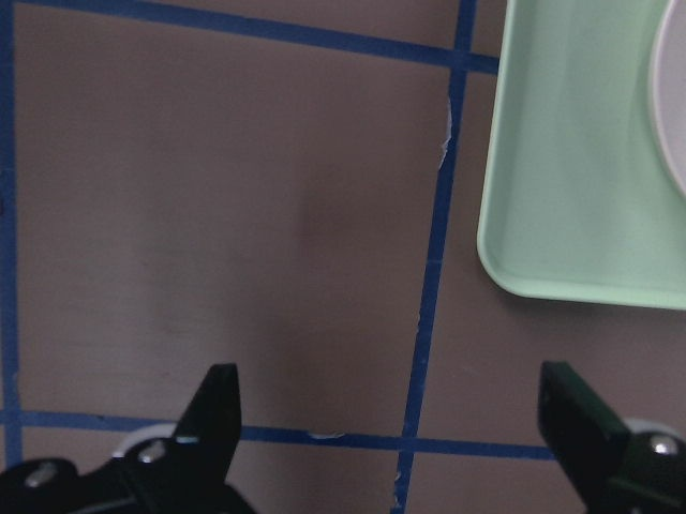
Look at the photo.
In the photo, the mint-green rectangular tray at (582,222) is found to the right of the gripper.
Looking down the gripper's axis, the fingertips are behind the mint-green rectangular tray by 15.4 centimeters.
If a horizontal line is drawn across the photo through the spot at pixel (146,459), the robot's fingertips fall above it.
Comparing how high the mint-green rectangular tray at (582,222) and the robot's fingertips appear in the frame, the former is higher.
